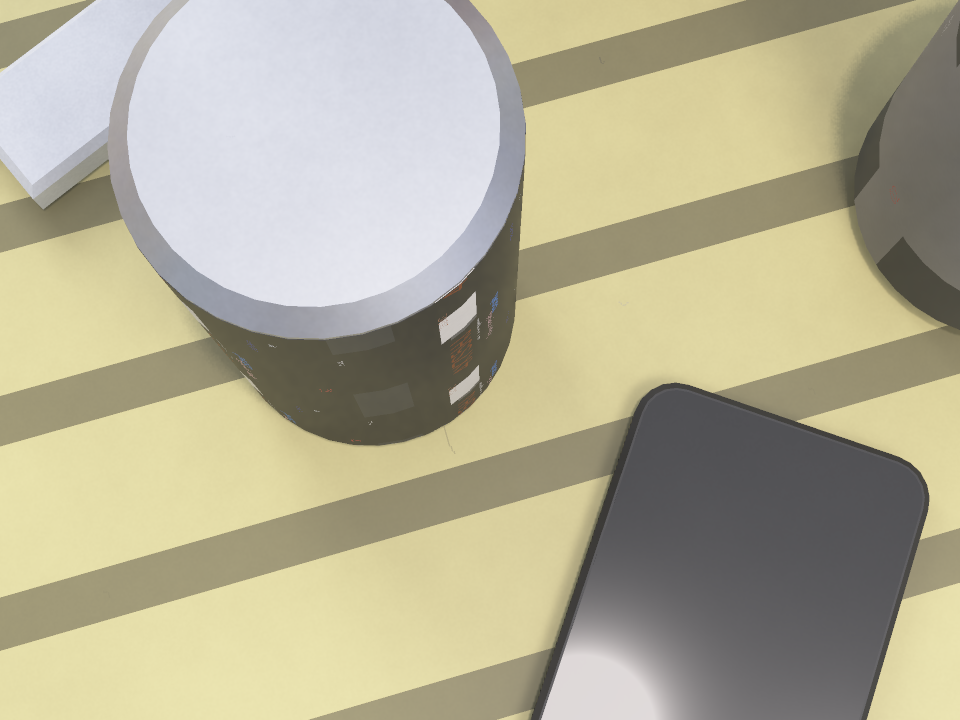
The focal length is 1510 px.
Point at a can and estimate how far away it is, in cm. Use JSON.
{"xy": [331, 199], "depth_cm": 23.1}
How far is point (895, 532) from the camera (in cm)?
33.4
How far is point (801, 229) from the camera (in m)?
0.356
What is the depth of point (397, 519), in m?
0.343
